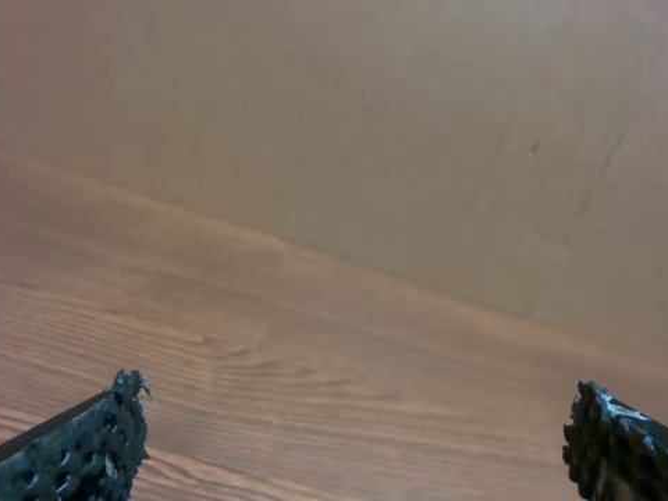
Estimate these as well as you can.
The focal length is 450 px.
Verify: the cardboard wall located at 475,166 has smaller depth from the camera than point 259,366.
No.
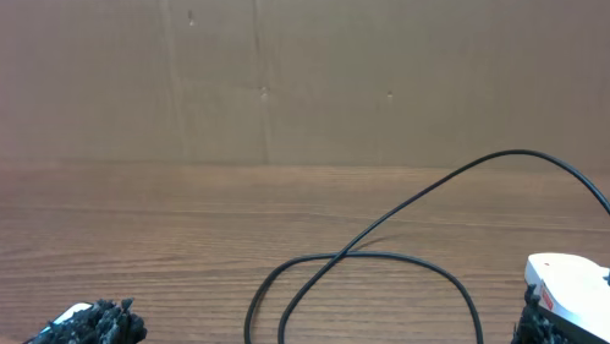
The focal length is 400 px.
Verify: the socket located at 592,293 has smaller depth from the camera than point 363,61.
Yes.
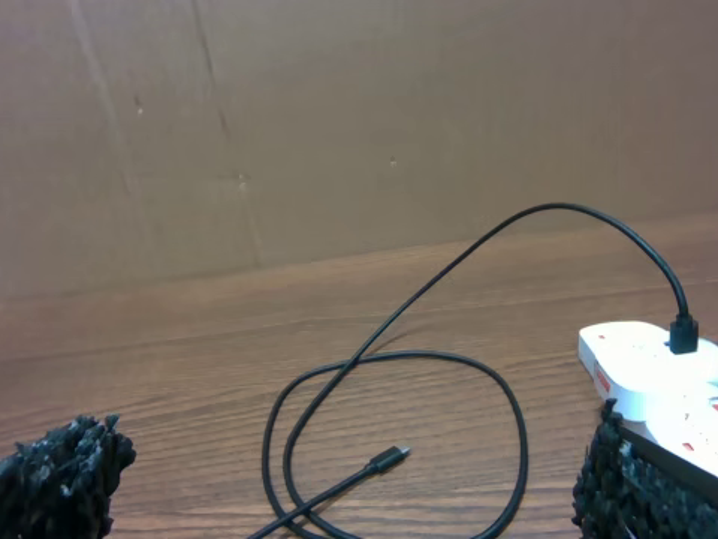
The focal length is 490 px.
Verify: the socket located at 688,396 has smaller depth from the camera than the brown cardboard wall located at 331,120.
Yes.
